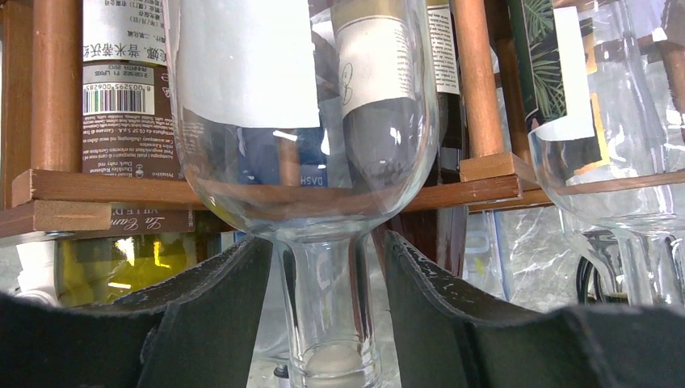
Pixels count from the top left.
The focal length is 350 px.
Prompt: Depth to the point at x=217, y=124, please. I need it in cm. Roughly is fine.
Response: About 10 centimeters from the camera.

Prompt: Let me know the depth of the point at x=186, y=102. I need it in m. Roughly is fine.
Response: 0.11 meters.

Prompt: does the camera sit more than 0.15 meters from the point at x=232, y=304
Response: no

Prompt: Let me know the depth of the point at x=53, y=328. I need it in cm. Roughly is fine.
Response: I'd say 4 centimeters.

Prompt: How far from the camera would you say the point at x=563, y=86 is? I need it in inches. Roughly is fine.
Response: Looks like 6 inches.

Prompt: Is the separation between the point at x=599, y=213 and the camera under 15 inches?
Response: yes

